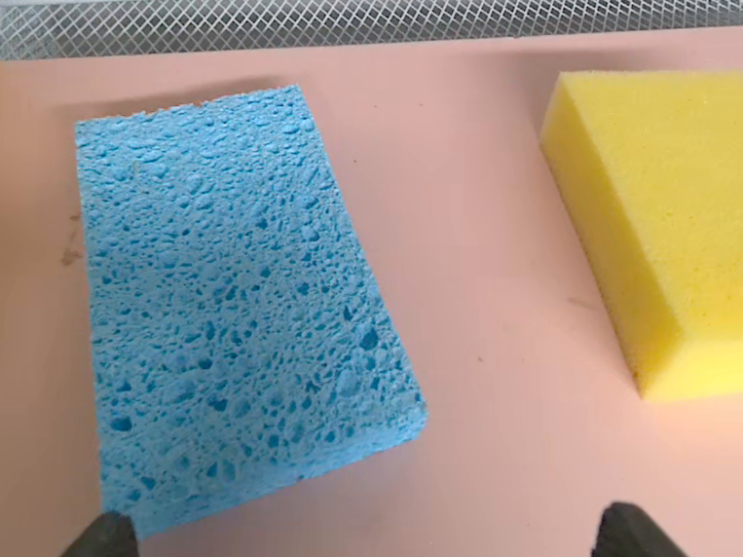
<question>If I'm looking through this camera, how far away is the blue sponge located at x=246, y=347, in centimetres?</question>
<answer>16.3</answer>
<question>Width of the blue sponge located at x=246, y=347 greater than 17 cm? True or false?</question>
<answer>False</answer>
